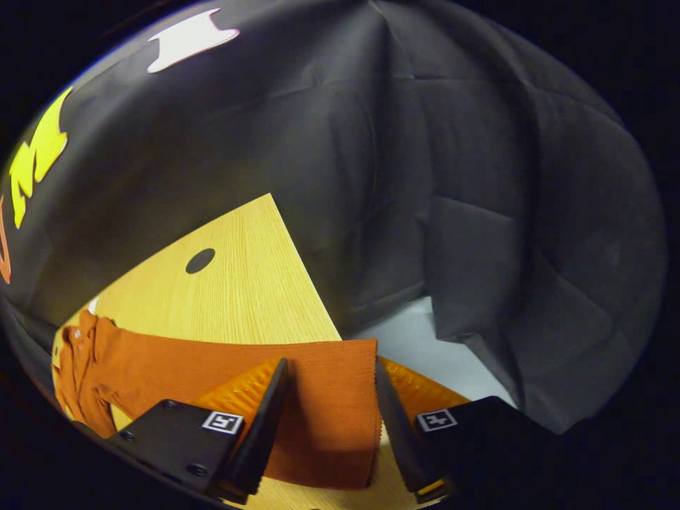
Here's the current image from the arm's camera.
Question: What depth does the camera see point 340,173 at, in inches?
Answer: 18.2in.

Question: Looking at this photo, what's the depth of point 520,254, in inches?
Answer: 16.5in.

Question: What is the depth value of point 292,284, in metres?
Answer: 0.205m.

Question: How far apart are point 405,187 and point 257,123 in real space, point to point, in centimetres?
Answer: 38.6cm.

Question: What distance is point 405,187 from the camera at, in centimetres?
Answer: 54.3cm.

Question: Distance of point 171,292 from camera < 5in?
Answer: No.

